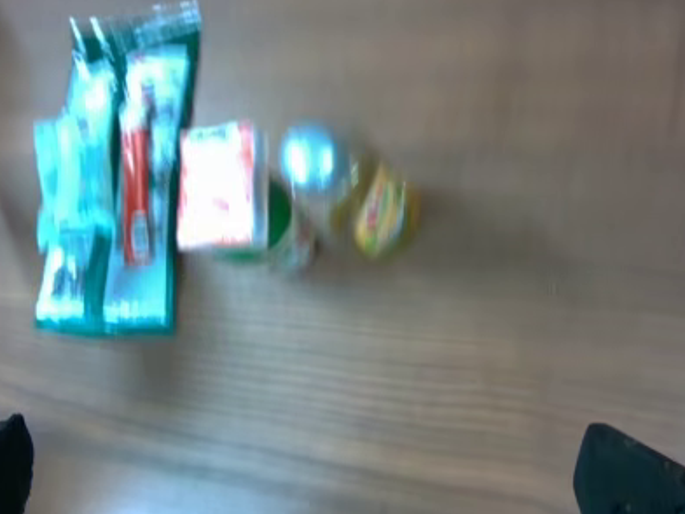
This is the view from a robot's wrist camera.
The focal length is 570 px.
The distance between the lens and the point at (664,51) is 0.387 m.
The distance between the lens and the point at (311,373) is 0.423 m.
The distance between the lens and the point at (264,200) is 0.351 m.
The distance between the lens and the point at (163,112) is 0.480 m.
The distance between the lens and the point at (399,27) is 0.445 m.
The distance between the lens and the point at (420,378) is 0.400 m.
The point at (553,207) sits 0.392 m from the camera.
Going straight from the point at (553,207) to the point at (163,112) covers 0.324 m.
